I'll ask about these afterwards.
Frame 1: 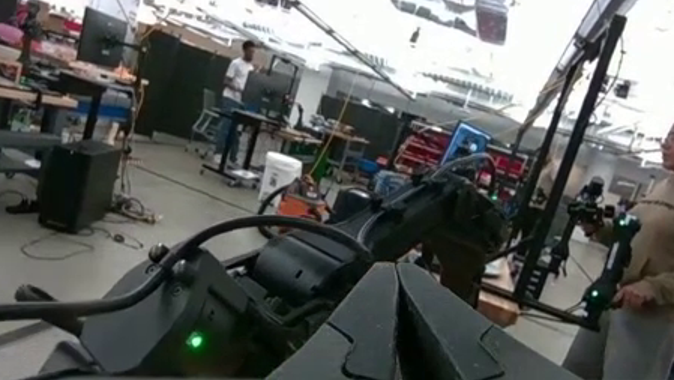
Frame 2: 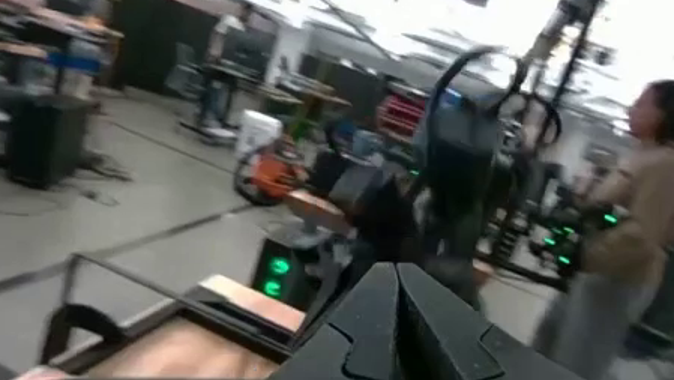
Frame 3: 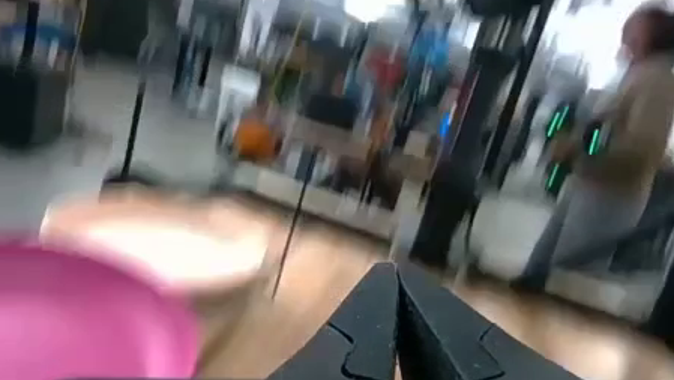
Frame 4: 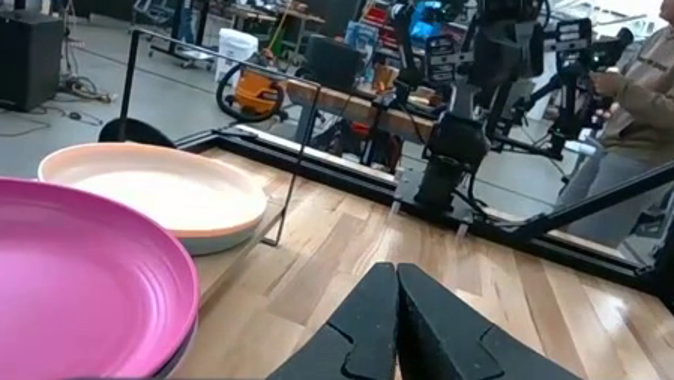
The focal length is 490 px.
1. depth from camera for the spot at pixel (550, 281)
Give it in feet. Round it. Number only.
2
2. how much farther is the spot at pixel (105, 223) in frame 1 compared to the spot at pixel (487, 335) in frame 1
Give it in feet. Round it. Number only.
12
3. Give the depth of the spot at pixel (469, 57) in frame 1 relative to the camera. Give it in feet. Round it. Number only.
17
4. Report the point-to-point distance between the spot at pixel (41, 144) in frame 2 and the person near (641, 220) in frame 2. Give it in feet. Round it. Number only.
11
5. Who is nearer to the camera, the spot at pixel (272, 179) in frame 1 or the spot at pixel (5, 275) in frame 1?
spot at pixel (5, 275) in frame 1
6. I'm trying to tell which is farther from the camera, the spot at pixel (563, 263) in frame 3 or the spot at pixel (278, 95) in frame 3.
spot at pixel (278, 95) in frame 3
